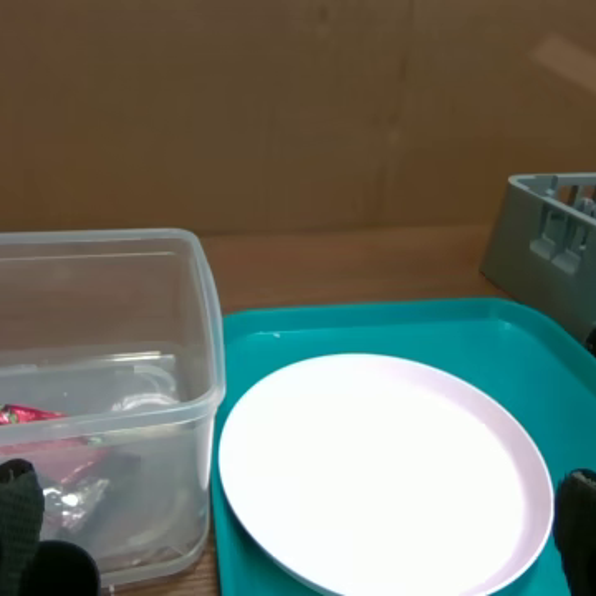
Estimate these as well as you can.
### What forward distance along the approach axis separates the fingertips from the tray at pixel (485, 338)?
328 mm

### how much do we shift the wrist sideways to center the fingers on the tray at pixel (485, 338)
Right 158 mm

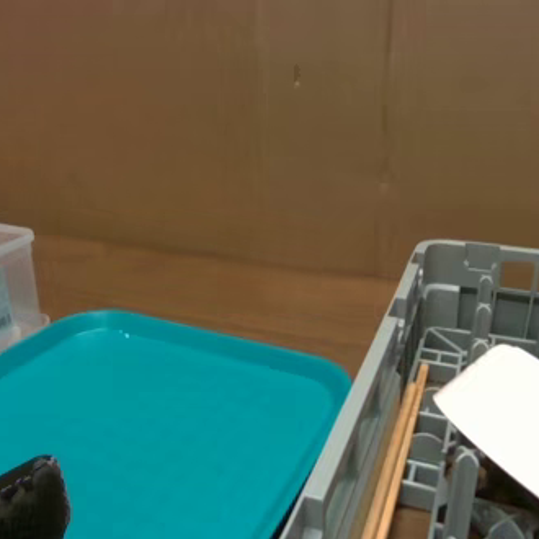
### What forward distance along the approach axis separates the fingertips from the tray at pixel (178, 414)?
263 mm

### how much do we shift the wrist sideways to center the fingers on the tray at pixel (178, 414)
Left 110 mm

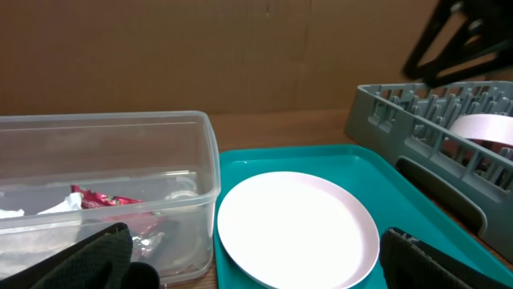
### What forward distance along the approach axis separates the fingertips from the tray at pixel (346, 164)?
328 mm

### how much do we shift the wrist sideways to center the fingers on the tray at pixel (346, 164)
Right 158 mm

